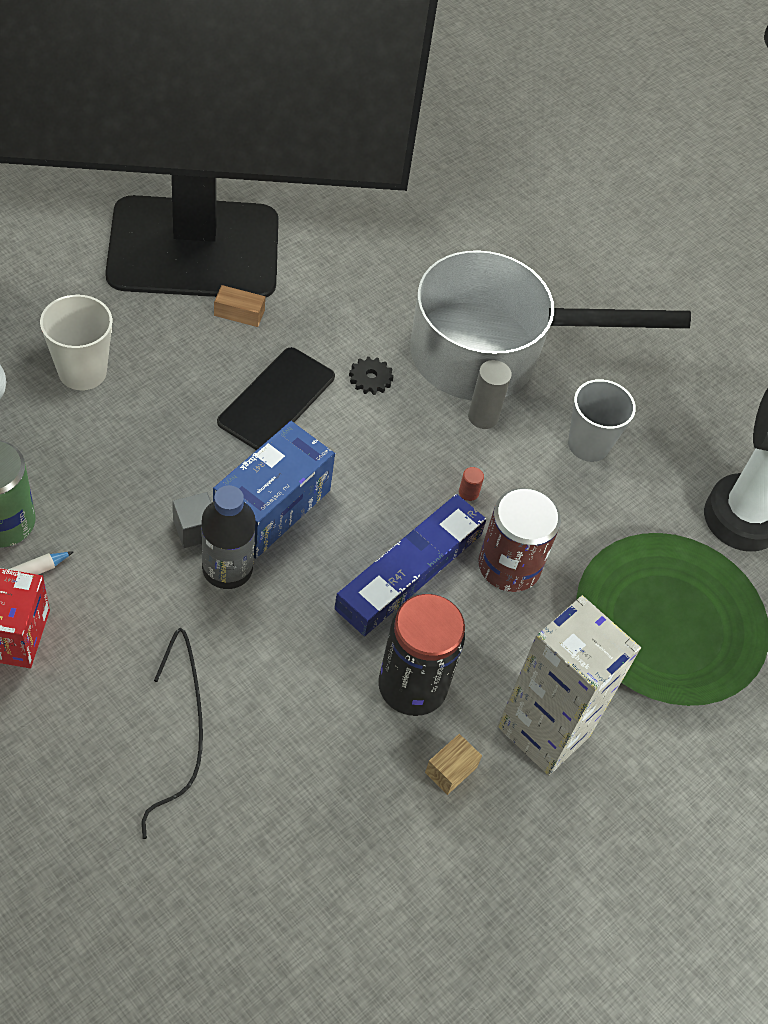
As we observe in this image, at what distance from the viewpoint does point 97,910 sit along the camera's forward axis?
1264 mm

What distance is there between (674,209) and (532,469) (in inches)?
21.02

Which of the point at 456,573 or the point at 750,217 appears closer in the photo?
the point at 456,573

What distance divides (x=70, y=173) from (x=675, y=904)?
47.97 inches

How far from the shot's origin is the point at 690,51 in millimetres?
2111

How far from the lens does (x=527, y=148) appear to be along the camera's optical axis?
1939 mm

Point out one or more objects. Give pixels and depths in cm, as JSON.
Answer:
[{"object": "bottle", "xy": [228, 539], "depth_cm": 139.2}, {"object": "box", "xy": [282, 482], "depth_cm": 146.9}]

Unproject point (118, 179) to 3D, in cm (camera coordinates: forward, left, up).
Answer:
(181.2, 36.4, 45.5)

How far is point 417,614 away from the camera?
132.0 centimetres

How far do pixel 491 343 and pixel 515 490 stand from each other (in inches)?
12.73

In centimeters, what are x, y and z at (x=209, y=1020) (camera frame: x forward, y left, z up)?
(122.0, 16.1, -46.9)

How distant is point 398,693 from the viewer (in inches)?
54.18

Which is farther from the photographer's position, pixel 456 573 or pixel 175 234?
pixel 175 234

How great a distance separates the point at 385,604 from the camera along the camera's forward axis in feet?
4.74

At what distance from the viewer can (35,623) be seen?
137.8cm

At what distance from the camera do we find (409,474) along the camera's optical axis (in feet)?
5.21

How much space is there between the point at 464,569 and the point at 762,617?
1.124 feet

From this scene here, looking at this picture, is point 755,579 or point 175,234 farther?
point 175,234
